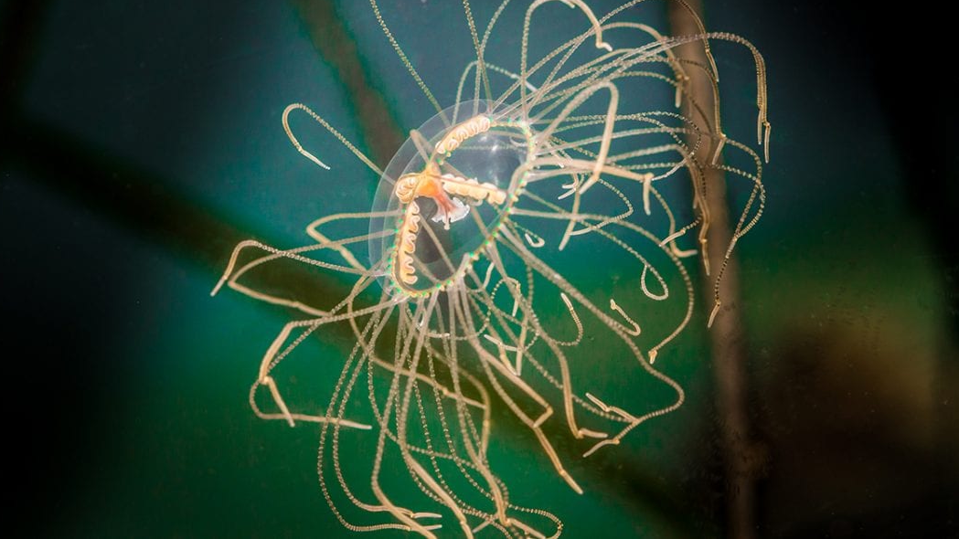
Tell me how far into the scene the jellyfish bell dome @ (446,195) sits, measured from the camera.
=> Roughly 13.0 centimeters.
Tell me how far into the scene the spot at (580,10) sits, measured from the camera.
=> Roughly 14.0 centimeters.
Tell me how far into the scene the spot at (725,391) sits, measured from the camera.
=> Roughly 14.9 centimeters.
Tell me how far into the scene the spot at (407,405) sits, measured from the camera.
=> Roughly 13.7 centimeters.
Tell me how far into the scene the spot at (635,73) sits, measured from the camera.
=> Roughly 14.1 centimeters.
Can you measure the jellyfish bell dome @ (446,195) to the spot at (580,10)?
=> About 2.9 centimeters.
